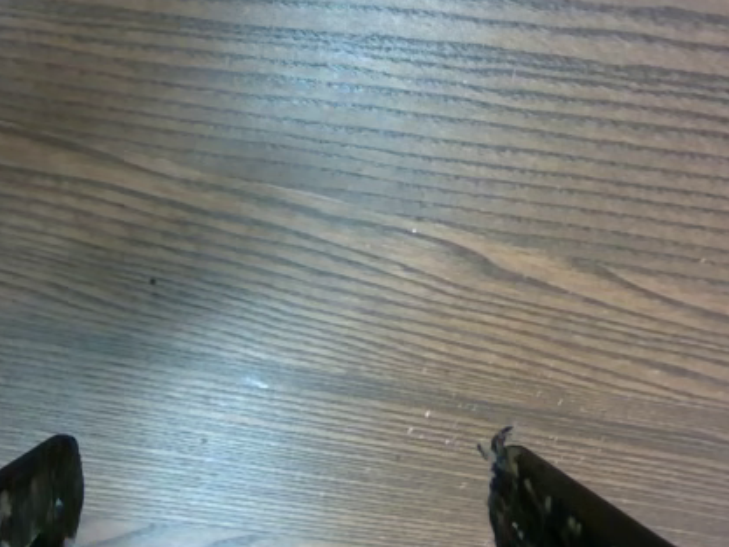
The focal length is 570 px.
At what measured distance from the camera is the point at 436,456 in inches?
10.77

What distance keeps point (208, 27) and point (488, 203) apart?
0.125 meters

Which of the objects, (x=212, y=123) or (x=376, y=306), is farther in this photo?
(x=376, y=306)

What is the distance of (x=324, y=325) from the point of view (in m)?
0.235

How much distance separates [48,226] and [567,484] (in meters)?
0.187

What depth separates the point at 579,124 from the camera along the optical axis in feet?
0.759

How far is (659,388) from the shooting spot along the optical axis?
0.291 m

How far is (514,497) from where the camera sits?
0.093 metres

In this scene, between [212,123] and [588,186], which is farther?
[588,186]

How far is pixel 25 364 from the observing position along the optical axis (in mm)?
208

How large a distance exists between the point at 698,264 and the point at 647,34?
105mm

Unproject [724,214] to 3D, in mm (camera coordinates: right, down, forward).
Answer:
(153, -26, 263)

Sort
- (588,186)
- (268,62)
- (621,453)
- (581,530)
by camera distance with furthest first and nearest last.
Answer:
(621,453) → (588,186) → (268,62) → (581,530)

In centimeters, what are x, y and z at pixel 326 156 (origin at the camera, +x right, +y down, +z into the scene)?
(-1.5, -4.3, 21.0)

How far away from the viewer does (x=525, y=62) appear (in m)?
0.217

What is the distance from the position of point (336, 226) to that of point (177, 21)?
0.302 feet

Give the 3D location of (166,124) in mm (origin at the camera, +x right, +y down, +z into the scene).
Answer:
(-70, -52, 192)

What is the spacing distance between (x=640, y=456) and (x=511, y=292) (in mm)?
126

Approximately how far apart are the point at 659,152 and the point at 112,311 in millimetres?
228

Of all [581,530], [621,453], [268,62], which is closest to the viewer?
[581,530]

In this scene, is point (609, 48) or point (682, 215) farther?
point (682, 215)

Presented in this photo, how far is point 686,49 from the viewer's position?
23.1 centimetres

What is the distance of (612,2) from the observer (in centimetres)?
21.8
